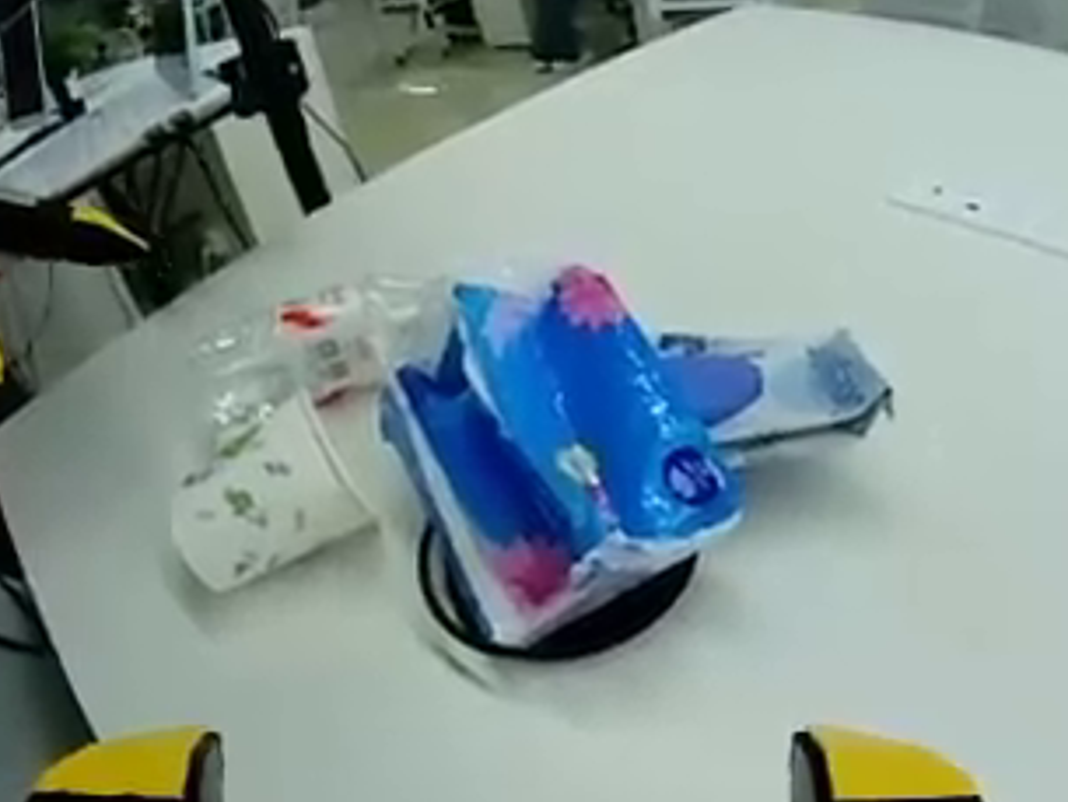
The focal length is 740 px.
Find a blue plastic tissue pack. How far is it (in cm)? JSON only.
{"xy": [565, 467], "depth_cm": 26.6}
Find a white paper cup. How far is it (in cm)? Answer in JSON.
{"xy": [278, 499], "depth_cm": 29.6}
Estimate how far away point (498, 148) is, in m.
0.687
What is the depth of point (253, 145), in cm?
193.0
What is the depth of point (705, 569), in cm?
28.0
